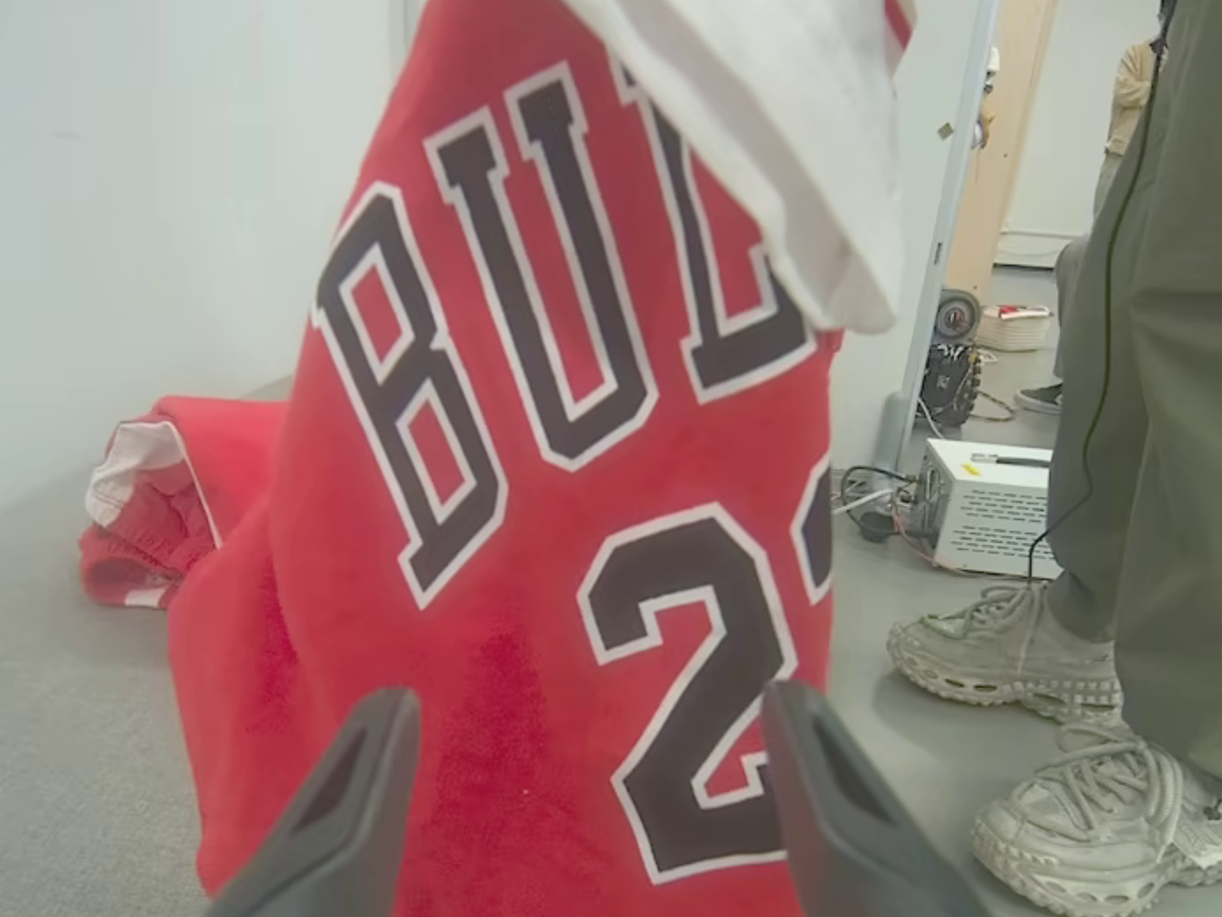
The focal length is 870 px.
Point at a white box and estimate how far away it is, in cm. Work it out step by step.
Location: (976, 522)
Endpoints: (971, 571), (983, 443)
Apparent size = sqrt((983 - 971)^2 + (571 - 443)^2) = 129 px
Real size ≈ 19.3 cm
Depth = focal length * real size / apparent size = 870 * 19.3 / 129 = 130.2 cm
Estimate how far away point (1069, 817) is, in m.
0.725
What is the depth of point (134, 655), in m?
0.397
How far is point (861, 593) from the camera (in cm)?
122.2
